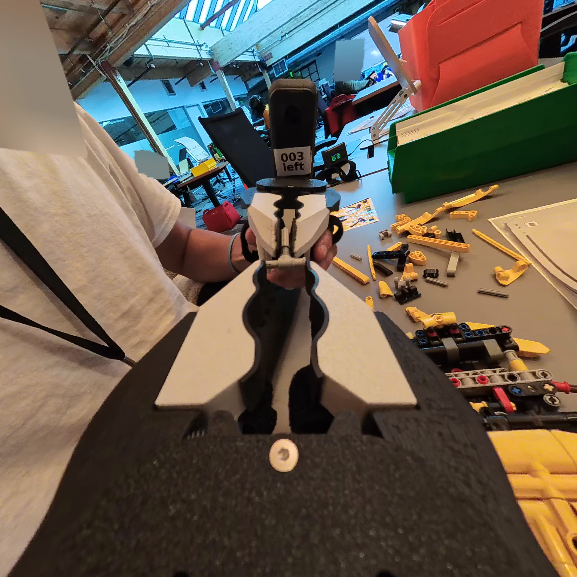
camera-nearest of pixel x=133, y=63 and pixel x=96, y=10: Pixel x=96, y=10.
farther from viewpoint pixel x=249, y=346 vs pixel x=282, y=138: Pixel x=282, y=138.
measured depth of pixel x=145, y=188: 360 millimetres.
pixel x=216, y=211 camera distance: 3275 millimetres.
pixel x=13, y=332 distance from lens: 190 millimetres.
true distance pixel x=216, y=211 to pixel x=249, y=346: 3504 millimetres.
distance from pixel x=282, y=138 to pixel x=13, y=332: 283 millimetres.
